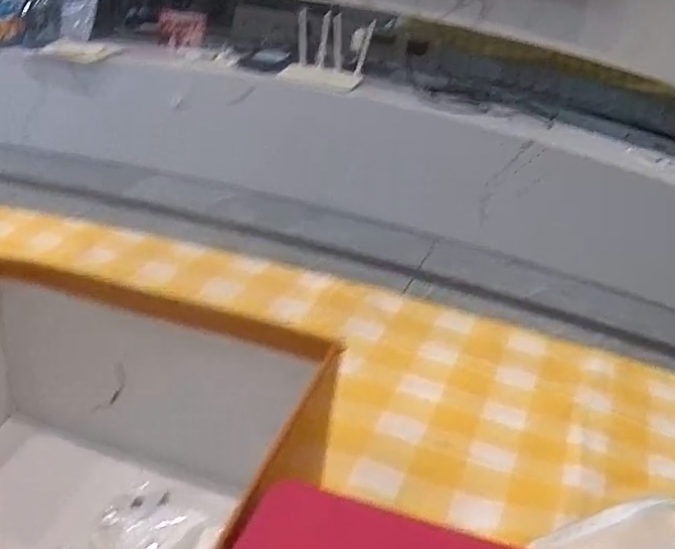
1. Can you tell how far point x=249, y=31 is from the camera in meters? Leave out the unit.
1.93
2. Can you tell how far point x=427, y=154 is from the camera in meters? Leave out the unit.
1.67
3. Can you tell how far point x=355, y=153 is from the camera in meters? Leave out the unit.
1.73
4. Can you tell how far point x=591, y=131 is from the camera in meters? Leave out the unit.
1.74
